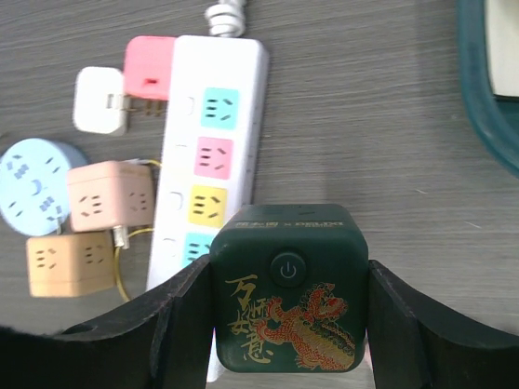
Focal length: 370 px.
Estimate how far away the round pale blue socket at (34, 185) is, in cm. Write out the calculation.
True size ≈ 10.2 cm
Opposite edges: (18, 232), (50, 141)
Apparent size = √((50 − 18)² + (232 − 141)²) = 96 px
Depth = focal length × true size / apparent size = 370 × 10.2 / 96 = 39.3 cm
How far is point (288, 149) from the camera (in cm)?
32.6
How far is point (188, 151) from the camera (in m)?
0.32
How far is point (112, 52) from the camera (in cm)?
37.3
